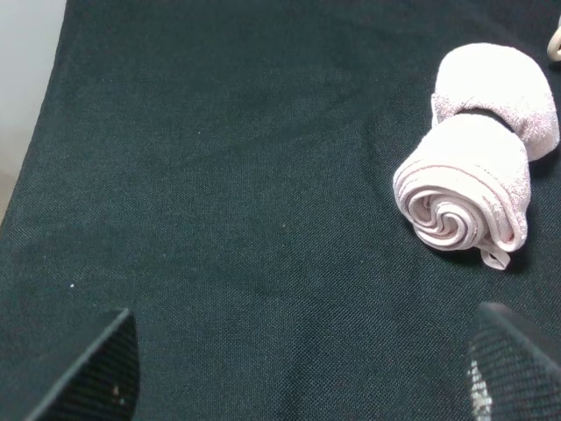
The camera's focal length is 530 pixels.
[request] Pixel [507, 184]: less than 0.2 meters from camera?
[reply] nope
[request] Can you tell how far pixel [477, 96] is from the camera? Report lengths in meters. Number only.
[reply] 0.417
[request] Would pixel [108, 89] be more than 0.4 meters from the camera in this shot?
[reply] yep
